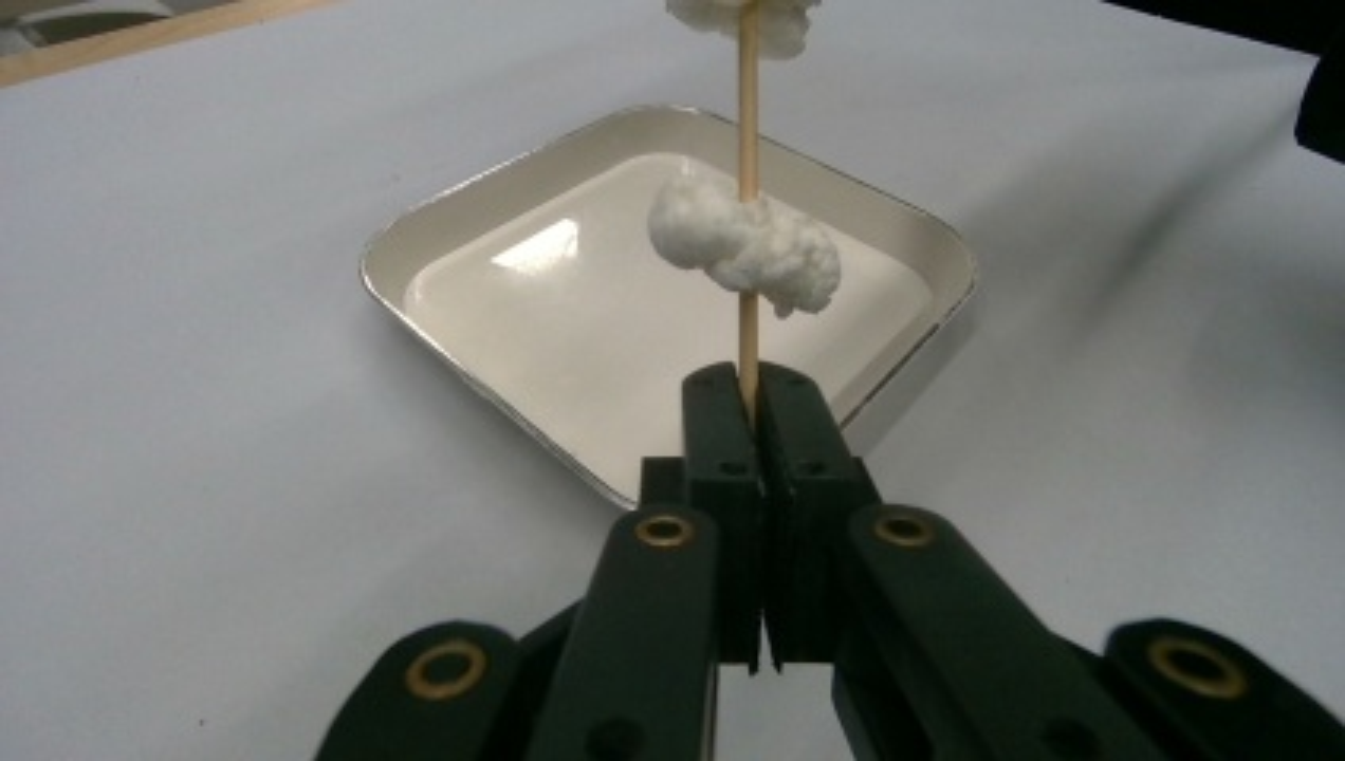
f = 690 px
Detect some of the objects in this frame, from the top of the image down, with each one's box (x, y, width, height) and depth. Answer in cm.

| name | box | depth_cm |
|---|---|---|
| white metal tray | [362, 108, 612, 399] | 22.6 |
| white cotton ball | [647, 178, 194, 139] | 12.1 |

